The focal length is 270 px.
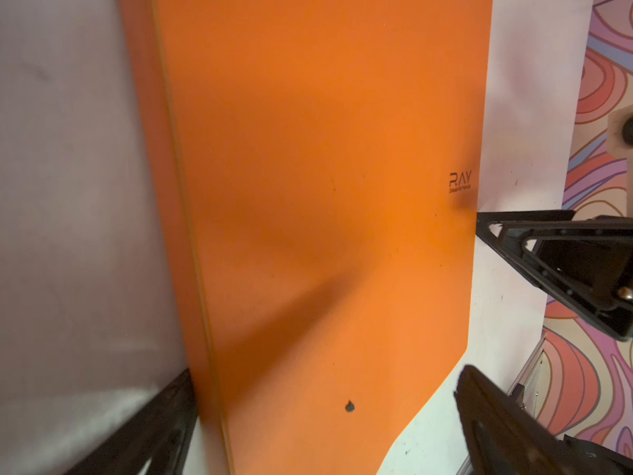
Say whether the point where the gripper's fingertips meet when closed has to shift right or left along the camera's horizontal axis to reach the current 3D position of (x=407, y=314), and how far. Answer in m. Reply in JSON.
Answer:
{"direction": "right", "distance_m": 0.052}

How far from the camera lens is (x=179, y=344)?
0.299ft

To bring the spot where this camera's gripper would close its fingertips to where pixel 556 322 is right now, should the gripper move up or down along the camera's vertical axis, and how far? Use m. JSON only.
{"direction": "down", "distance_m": 0.133}

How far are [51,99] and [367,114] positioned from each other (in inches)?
3.86

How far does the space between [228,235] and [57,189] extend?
0.132 feet

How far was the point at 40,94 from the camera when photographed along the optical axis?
62mm

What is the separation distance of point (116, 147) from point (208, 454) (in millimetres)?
102

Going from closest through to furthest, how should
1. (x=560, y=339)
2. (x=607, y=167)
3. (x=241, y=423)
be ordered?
(x=241, y=423), (x=607, y=167), (x=560, y=339)

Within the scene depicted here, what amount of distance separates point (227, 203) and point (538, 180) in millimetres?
452

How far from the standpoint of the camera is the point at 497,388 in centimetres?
7.8

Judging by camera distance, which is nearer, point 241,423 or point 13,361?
point 13,361

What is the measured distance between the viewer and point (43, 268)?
0.067 metres

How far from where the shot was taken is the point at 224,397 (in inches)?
3.42

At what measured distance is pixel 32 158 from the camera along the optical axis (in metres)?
0.063

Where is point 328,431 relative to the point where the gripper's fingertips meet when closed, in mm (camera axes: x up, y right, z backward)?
(-35, 3, -30)

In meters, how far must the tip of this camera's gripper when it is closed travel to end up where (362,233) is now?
0.061

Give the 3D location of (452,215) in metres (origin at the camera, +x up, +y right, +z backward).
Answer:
(0.015, 0.098, -0.186)

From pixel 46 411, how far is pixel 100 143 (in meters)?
0.066

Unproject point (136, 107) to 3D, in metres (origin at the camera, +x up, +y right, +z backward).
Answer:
(0.033, -0.048, -0.073)

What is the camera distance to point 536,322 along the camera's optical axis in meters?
0.500

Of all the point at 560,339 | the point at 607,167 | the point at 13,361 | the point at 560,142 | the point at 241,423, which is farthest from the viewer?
the point at 560,339

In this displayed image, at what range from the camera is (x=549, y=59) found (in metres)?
0.316

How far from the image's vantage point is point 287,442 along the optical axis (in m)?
0.108

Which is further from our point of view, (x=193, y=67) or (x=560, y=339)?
(x=560, y=339)

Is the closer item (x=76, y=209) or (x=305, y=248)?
(x=76, y=209)

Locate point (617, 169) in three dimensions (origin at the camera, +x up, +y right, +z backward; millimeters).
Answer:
(122, 578, -480)

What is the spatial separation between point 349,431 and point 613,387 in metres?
0.740
